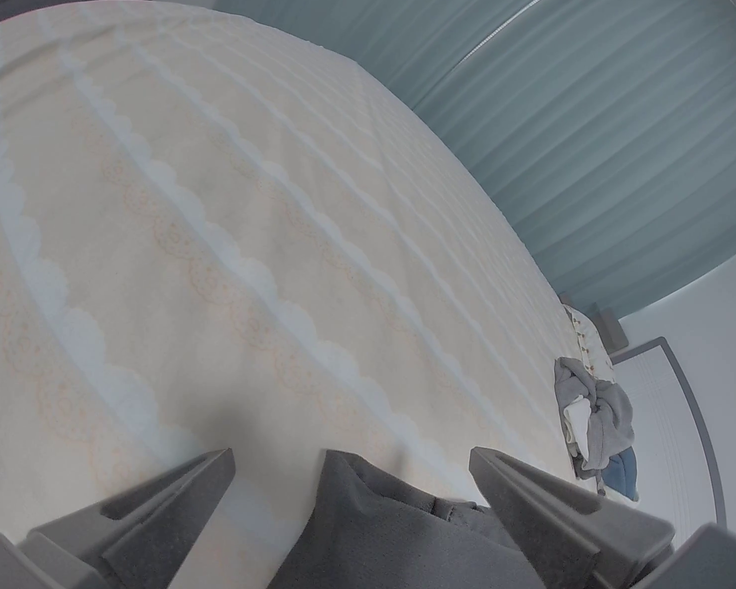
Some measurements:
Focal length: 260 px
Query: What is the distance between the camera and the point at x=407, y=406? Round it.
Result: Approximately 6 inches
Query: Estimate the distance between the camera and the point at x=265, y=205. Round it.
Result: Approximately 6 inches
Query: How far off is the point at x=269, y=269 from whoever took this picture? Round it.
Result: Approximately 5 inches
